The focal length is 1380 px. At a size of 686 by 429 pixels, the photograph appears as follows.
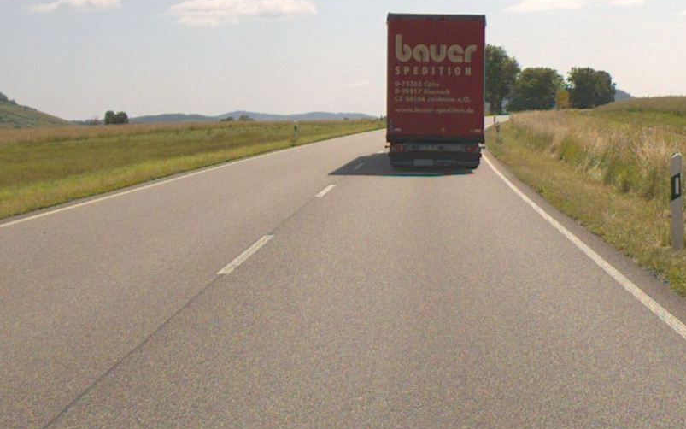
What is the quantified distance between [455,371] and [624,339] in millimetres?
1737

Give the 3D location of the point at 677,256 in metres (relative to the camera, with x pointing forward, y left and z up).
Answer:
(14.14, -3.46, -0.42)

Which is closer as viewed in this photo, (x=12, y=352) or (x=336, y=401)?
(x=336, y=401)

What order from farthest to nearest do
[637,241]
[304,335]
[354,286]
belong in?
[637,241], [354,286], [304,335]

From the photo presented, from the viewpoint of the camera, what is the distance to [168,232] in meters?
17.9

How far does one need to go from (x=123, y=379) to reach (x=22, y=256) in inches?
281

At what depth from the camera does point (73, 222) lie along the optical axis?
64.6ft

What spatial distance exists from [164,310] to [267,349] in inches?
78.2

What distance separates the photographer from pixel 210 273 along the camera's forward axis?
13349 millimetres

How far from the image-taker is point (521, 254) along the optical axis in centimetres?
1516

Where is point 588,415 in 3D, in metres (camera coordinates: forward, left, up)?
(7.11, -1.26, -0.98)

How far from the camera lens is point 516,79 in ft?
114

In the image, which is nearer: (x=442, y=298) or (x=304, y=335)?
(x=304, y=335)

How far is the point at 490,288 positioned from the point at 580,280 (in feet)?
4.34

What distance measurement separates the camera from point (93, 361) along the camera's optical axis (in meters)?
8.65

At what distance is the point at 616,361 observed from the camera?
8611 mm

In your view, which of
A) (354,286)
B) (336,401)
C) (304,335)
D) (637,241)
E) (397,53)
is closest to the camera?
(336,401)

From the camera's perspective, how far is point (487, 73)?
34.4 metres

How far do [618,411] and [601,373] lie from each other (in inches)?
40.8

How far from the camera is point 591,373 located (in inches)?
323

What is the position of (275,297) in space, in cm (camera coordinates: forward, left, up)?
(1156, 56, -65)

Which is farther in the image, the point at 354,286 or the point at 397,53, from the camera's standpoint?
the point at 397,53

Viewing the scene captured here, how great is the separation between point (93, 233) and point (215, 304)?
683cm
